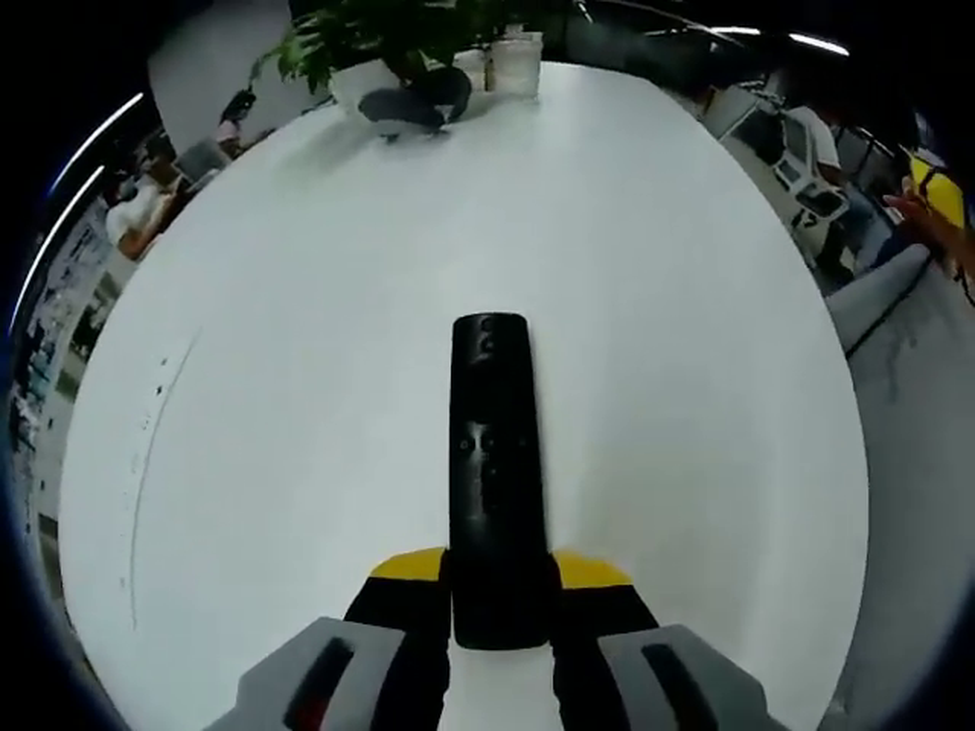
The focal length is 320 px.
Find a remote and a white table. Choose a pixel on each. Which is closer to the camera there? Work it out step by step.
Remote: at (492, 457), depth ≈ 12.8 cm
White table: at (305, 396), depth ≈ 15.9 cm
Comparison: 12.8 < 15.9
Answer: remote
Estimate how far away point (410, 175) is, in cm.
25.1
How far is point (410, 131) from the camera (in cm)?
29.9
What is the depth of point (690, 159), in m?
0.286
